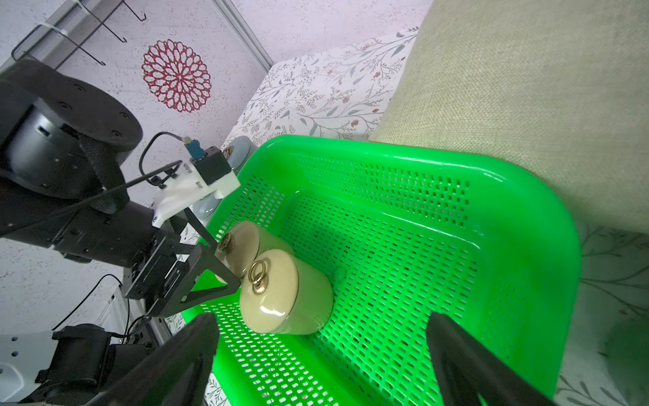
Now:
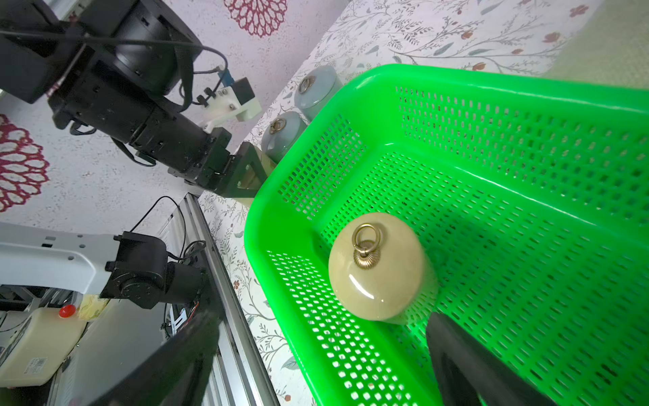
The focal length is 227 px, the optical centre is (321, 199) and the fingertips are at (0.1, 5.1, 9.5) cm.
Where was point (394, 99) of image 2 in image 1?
[292, 158]
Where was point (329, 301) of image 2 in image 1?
[256, 333]
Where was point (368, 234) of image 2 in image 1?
[259, 268]
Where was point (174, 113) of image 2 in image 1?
[106, 216]
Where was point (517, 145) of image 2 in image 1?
[372, 183]
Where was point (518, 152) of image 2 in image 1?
[374, 187]
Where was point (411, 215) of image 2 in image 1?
[321, 244]
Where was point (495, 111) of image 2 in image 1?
[350, 164]
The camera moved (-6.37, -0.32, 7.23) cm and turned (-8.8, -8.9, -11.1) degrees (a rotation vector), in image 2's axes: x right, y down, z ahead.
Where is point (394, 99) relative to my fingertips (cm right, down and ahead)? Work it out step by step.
Match in image 1: (292, 158)
Lens distortion: small
With the camera's turn undone = (292, 158) rotated by (8.8, 8.9, 11.1) degrees = (339, 120)
Parallax in x = 339 - 394 = -55 px
Pixels from centre = 339 - 321 = 18 px
Depth = (focal length * move right - pixels from centre * move ahead) / parallax = (227 * (-6.37) - 18 * 7.23) / (-55) = (-1445.99 - 130.14) / (-55) = -1576.13 / (-55) = 28.7 cm
Right of the camera: about 9.2 cm
Down from the camera: about -11.8 cm
Offset = (right, down, depth) - fingertips = (9.2, -11.8, 28.7) - (0.1, 5.1, 9.5) = (9.1, -16.9, 19.2) cm
Between the fingers? no
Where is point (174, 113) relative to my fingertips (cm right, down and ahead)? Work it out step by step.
Match in image 1: (106, 216)
Lens distortion: small, but non-square pixels can throw off triangulation
Estimated depth: about 23.0 cm
Right of the camera: about -14.9 cm
Down from the camera: about -8.1 cm
Offset = (right, down, depth) - fingertips = (-14.9, -8.1, 23.0) - (0.1, 5.1, 9.5) = (-15.0, -13.2, 13.5) cm
Between the fingers? no
